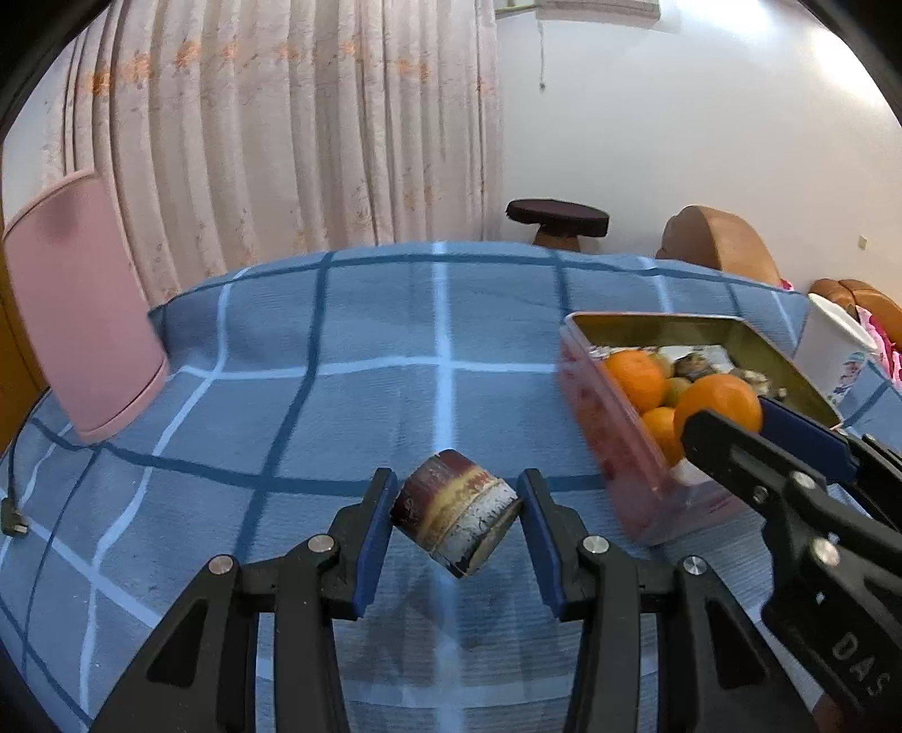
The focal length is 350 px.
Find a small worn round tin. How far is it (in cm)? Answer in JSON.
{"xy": [455, 511], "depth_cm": 9.4}
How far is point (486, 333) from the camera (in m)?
0.27
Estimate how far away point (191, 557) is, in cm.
12.7
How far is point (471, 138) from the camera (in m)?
1.68
